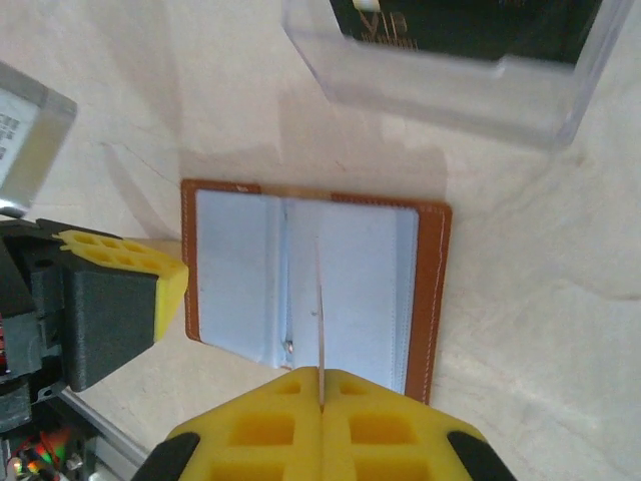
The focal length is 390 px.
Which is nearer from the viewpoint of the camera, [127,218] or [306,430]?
[306,430]

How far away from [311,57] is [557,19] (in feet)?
0.343

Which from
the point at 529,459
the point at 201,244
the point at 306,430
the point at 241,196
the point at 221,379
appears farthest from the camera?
the point at 221,379

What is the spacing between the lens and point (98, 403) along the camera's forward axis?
1.109 ft

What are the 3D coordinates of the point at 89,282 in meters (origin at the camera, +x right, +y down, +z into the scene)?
(-0.086, 0.015, 0.148)

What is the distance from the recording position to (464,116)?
161mm

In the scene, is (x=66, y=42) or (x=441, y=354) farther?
(x=66, y=42)

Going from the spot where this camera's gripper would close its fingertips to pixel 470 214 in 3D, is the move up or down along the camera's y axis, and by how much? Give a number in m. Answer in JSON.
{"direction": "up", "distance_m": 0.046}

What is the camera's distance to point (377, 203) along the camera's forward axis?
183 millimetres

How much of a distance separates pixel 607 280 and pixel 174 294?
18.3 cm

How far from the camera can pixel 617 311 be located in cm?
14.7

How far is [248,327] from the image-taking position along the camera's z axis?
0.224 meters

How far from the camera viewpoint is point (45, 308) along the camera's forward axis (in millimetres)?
145

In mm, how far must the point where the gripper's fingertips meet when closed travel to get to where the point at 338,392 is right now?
16

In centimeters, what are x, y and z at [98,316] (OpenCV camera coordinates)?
(-8.7, 3.0, 15.6)

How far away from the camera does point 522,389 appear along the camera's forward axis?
0.168 m

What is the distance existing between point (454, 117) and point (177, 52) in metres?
0.164

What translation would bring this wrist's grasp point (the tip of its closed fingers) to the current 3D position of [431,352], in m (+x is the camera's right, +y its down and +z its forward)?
(0.051, 0.015, 0.086)

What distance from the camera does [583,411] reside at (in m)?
0.158

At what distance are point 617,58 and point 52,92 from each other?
18.6 cm

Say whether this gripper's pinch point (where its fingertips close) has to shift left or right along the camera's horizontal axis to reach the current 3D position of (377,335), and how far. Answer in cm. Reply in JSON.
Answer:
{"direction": "right", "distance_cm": 2.7}

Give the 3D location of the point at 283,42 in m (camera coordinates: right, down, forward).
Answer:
(-0.016, -0.099, 0.195)

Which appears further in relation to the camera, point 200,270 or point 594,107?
point 200,270

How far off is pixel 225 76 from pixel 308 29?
0.181 ft

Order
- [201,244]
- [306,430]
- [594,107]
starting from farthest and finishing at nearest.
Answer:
1. [201,244]
2. [594,107]
3. [306,430]

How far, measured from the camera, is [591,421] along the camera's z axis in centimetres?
15.7

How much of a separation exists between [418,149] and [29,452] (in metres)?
0.485
